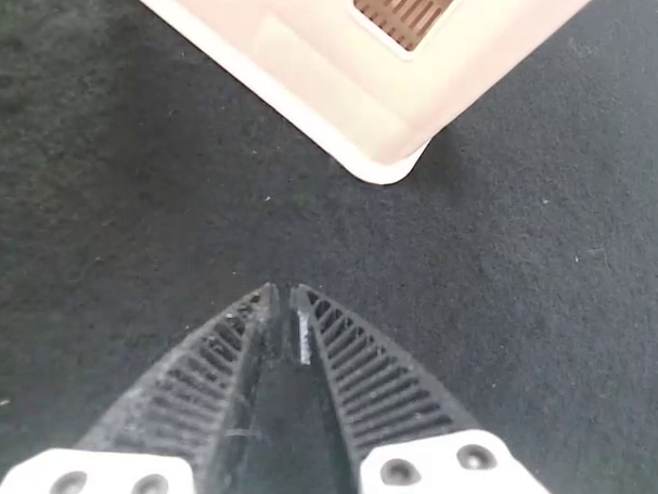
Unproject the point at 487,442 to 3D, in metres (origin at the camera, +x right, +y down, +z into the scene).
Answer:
(0.026, 0.033, 0.084)

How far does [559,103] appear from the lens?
25.0 cm

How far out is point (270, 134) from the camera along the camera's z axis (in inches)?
7.13

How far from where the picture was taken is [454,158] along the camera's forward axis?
210mm

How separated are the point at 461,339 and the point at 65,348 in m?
0.13

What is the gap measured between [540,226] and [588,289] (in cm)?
3.3

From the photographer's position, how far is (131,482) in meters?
0.07

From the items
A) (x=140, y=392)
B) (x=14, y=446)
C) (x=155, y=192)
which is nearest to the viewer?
(x=140, y=392)

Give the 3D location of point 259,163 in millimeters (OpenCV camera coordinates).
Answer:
(-25, -30, 176)

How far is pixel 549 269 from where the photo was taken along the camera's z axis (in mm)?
208

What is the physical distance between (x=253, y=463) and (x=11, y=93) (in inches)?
5.39

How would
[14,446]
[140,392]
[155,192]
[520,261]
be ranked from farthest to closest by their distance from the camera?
[520,261] → [155,192] → [14,446] → [140,392]

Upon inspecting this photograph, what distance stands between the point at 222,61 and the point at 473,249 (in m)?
0.12

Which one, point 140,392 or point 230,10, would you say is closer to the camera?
point 140,392

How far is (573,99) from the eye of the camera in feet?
0.84

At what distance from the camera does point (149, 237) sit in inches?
6.06

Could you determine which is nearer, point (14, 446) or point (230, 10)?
point (14, 446)

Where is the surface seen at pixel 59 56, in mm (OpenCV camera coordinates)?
(-90, -64, 163)

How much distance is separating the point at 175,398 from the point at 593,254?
19.5 cm

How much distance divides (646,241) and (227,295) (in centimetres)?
20.1

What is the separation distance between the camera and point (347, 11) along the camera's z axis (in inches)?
5.50

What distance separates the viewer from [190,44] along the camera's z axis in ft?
0.60
